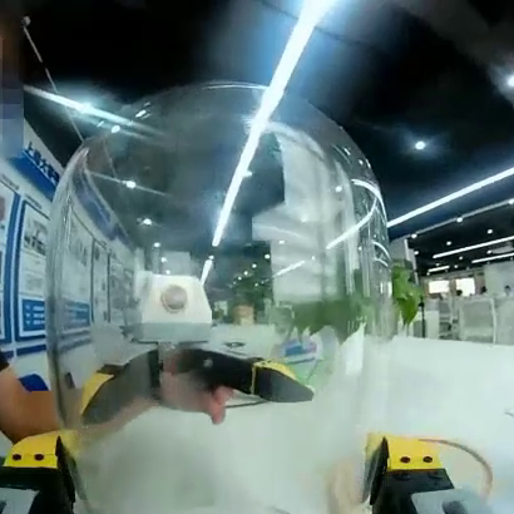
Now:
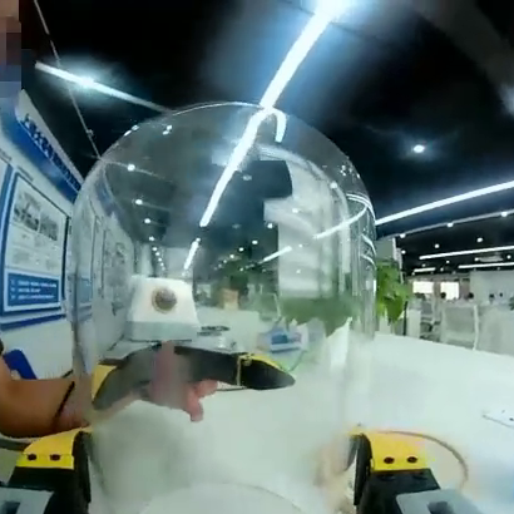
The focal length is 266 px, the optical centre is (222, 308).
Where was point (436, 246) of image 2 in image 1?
[448, 243]
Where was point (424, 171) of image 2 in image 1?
[427, 169]
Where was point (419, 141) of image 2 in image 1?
[419, 137]
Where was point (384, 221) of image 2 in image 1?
[395, 222]
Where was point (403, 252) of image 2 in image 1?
[416, 253]
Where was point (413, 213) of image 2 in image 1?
[422, 212]
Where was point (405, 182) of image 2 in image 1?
[411, 181]
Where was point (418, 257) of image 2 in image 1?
[431, 257]
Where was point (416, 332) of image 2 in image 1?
[435, 333]
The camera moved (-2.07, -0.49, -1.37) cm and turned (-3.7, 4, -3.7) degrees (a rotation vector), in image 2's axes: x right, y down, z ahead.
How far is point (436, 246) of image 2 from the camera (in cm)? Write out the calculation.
Same point in image 1: (448, 243)
Lens distortion: too large to triangulate
Depth ≈ 405.3 cm
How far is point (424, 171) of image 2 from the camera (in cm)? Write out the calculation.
Same point in image 1: (427, 169)
Lens distortion: too large to triangulate
Depth ≈ 239.5 cm
